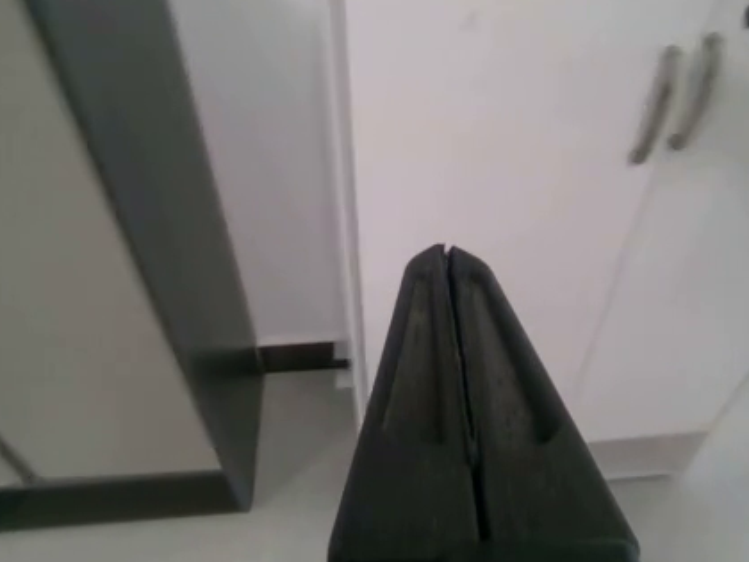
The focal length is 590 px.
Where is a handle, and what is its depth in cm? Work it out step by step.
Position in the image: (680, 140)
Endpoints: (680, 148), (719, 35)
Apparent size = sqrt((719 - 680)^2 + (148 - 35)^2) = 120 px
True size: about 9.8 cm
Depth = focal length * true size / apparent size = 590 * 9.8 / 120 = 48.2 cm
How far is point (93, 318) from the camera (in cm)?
61.6
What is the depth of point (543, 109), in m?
0.49
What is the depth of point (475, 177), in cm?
53.2
